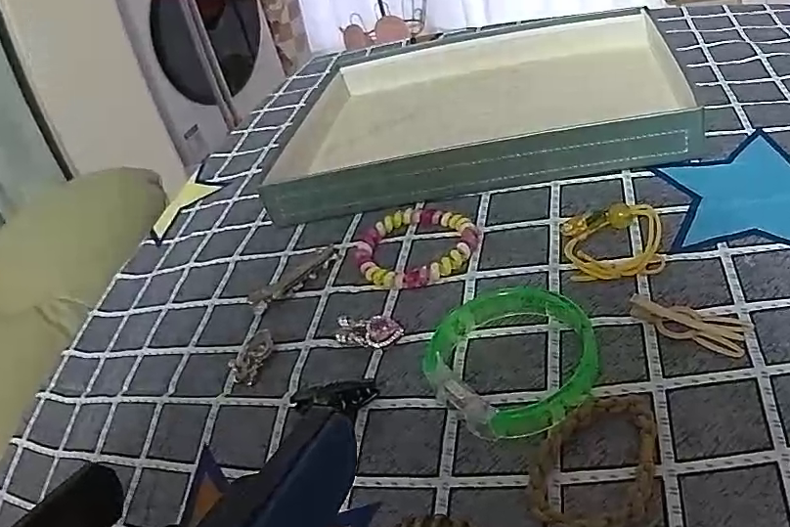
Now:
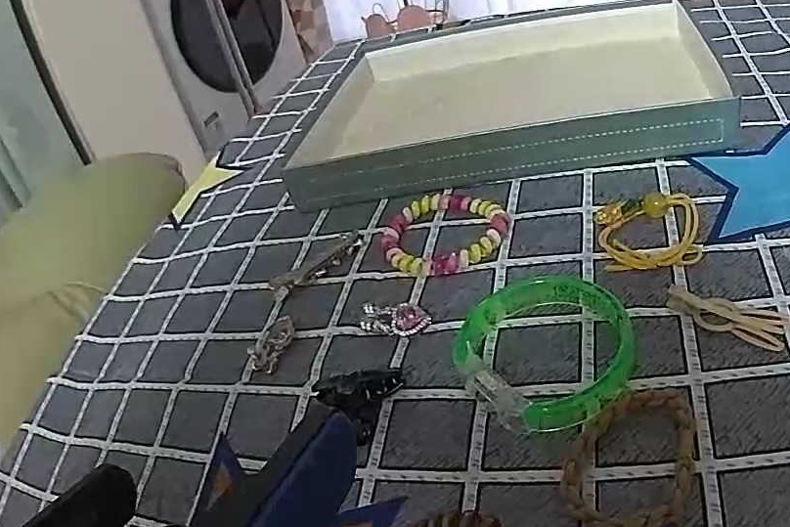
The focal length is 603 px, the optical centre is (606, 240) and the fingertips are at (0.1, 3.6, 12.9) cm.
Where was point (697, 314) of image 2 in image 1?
[660, 322]
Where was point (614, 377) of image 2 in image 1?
[578, 385]
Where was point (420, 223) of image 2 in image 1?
[393, 237]
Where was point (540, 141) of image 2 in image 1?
[508, 154]
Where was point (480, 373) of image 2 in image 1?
[450, 382]
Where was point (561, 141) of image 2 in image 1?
[530, 154]
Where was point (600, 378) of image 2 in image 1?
[565, 386]
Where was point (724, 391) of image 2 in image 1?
[685, 397]
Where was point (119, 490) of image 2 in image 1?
[109, 494]
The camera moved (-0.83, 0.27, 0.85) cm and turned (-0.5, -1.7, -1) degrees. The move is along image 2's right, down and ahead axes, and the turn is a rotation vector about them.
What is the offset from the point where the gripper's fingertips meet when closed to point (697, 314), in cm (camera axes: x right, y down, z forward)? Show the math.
Match in image 1: (660, 322)
Lens distortion: too large to triangulate
Depth ~ 25.7 cm
Right of the camera = (x - centre x) * depth / focal length = (697 - 606) * 25.7 / 603 = 3.9 cm
Down from the camera = (y - centre y) * depth / focal length = (314 - 240) * 25.7 / 603 = 3.2 cm
Offset = (right, down, depth) - fingertips = (3.9, 3.2, 25.7) - (0.1, 3.6, 12.9) = (3.8, -0.4, 12.8) cm
Would closing now pinch that exact spot? no
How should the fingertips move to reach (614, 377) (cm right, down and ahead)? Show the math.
Match in image 1: (578, 385)
Lens distortion: small
Without the rotation = (578, 385) rotated by (0.5, 1.7, 1) degrees = (593, 379)
Disparity in x = 593 - 614 = -21 px
Pixels from centre = 593 - 606 = -13 px
Depth = (focal length * move right - pixels from centre * move ahead) / disparity = (603 * (-0.83) - (-13) * 0.85) / (-21) = (-500.49 - (-11.05)) / (-21) = -489.44 / (-21) = 23.3 cm
Right of the camera = (x - centre x) * depth / focal length = (614 - 606) * 23.3 / 603 = 0.3 cm
Down from the camera = (y - centre y) * depth / focal length = (377 - 240) * 23.3 / 603 = 5.3 cm
Offset = (right, down, depth) - fingertips = (0.3, 5.3, 23.3) - (0.1, 3.6, 12.9) = (0.2, 1.7, 10.4) cm
Would closing now pinch that exact spot? no
